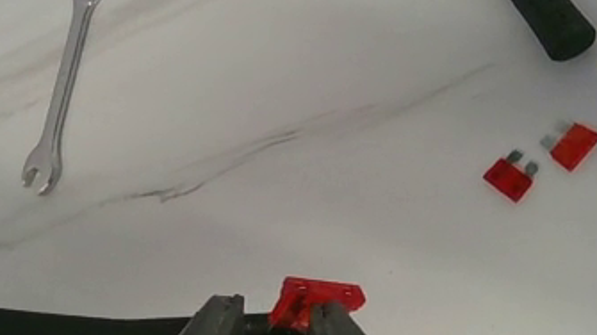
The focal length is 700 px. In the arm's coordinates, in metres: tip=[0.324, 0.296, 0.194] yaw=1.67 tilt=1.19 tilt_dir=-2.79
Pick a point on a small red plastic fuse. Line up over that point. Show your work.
Small red plastic fuse: at (303, 294)
Where the gripper would land: (279, 317)
Offset right in the picture ~ 0.008 m
Offset up in the picture ~ 0.003 m
Picture right, in the arm's axes = (cos(yaw), sin(yaw)) = (cos(1.67), sin(1.67)) = (-0.099, 0.995)
Picture up, in the arm's axes = (-sin(yaw), cos(yaw)) = (-0.995, -0.099)
Move = offset right * picture right + offset up * picture up = 0.008 * (-0.099, 0.995) + 0.003 * (-0.995, -0.099) = (-0.004, 0.008) m
New position = tip + move = (0.324, 0.296) + (-0.004, 0.008) = (0.320, 0.304) m
Length of the move = sqrt((-0.004)**2 + 0.008**2) = 0.009 m
Already lined up (within 0.02 m)? 0.009 < 0.02, so yes
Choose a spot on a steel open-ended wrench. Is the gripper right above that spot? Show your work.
Steel open-ended wrench: at (45, 163)
Where the gripper would land: (279, 317)
Offset right in the picture ~ -0.282 m
Offset up in the picture ~ 0.134 m
Picture right, in the arm's axes = (cos(yaw), sin(yaw)) = (cos(1.67), sin(1.67)) = (-0.099, 0.995)
Picture up, in the arm's axes = (-sin(yaw), cos(yaw)) = (-0.995, -0.099)
Move = offset right * picture right + offset up * picture up = -0.282 * (-0.099, 0.995) + 0.134 * (-0.995, -0.099) = (-0.105, -0.294) m
New position = tip + move = (0.324, 0.296) + (-0.105, -0.294) = (0.219, 0.002) m
Length of the move = sqrt((-0.105)**2 + (-0.294)**2) = 0.312 m
Lined up (within 0.02 m)? 0.312 >= 0.02, so no
